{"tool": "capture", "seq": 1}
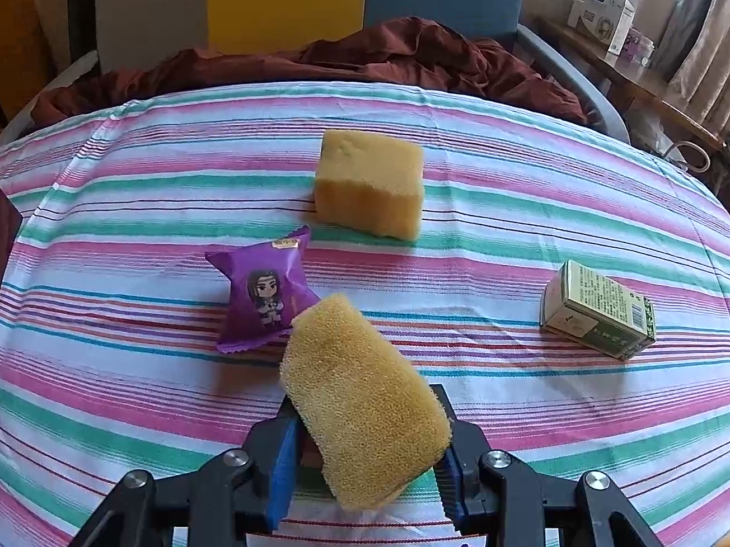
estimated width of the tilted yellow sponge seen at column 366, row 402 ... 0.036 m
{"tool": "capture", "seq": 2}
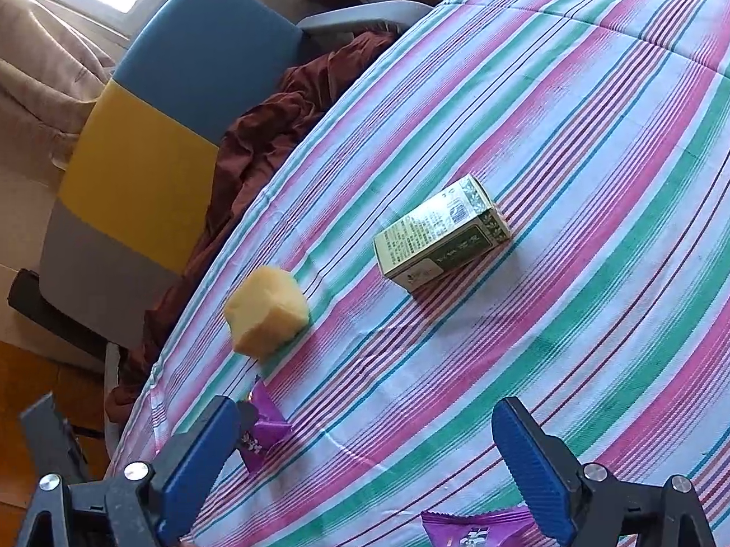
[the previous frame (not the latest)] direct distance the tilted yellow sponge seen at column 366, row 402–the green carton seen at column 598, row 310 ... 0.136 m
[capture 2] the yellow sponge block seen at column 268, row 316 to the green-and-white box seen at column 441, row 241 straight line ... 0.136 m
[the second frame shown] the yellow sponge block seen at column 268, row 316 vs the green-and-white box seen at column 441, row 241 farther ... the yellow sponge block
